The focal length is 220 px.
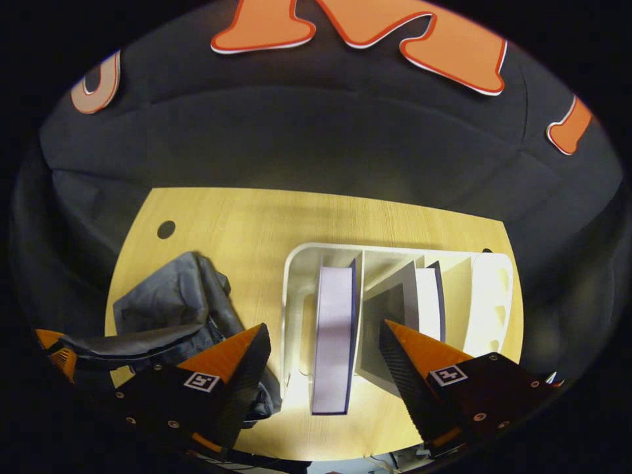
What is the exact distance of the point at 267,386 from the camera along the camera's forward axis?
0.276 m

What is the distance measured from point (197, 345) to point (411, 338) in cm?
37.2

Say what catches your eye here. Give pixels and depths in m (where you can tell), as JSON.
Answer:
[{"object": "schoolbag", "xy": [170, 295], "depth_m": 0.333}, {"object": "bookshelf", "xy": [295, 290]}, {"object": "upright book", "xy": [334, 303]}]

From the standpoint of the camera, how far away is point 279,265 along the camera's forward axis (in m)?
0.412

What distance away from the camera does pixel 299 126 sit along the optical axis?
307 millimetres

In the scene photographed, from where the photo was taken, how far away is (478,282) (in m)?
0.227

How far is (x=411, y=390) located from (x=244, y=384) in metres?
0.085

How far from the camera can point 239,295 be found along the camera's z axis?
380 mm

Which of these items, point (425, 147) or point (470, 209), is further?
point (470, 209)

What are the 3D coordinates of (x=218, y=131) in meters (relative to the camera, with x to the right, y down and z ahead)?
(-0.177, -0.218, 0.308)

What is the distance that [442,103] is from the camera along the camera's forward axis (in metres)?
0.214

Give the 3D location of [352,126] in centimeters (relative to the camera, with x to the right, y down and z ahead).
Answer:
(5.9, -20.7, 29.9)

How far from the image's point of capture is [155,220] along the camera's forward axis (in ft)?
1.503

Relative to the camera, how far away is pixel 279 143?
348 millimetres

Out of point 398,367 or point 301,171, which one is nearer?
point 398,367

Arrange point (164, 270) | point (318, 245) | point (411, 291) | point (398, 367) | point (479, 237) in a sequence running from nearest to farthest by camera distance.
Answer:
1. point (398, 367)
2. point (411, 291)
3. point (318, 245)
4. point (164, 270)
5. point (479, 237)

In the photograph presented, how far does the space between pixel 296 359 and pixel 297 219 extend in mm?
326

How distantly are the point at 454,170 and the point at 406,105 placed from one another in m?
0.207
